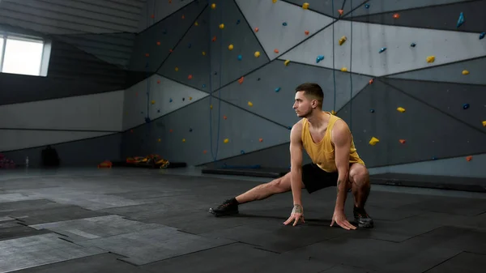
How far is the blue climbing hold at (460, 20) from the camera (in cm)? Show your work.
Edges: (463, 12), (458, 27)
Real size ≈ 20.7 cm
Size in the image = √((463 − 458)² + (27 − 12)²) = 16 px
Focal length ≈ 440 px
Depth = focal length × real size ÷ size in the image = 440 × 20.7 ÷ 16 = 569.2 cm
